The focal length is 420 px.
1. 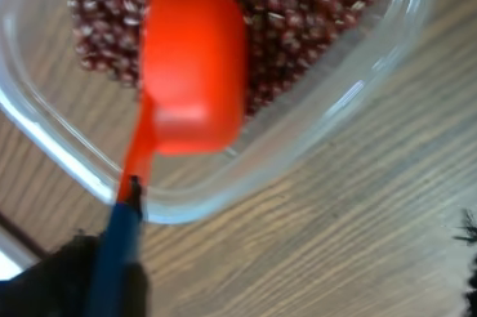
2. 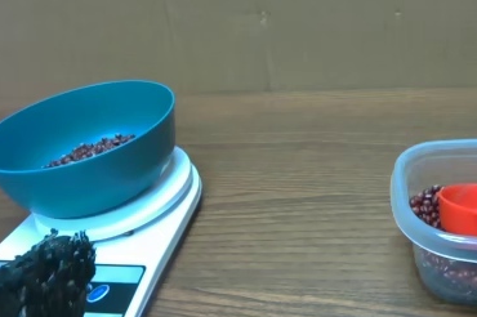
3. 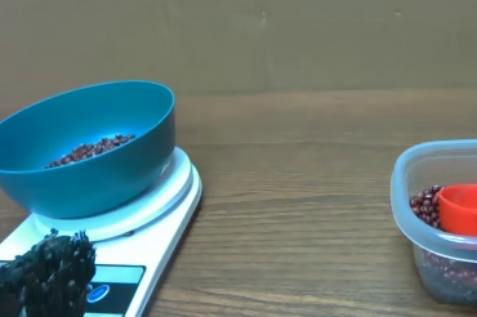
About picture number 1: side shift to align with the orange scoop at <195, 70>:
left 0.034 meters
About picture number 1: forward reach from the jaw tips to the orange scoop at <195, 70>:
0.059 meters
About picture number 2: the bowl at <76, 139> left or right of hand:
left
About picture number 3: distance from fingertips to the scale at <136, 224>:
0.290 meters
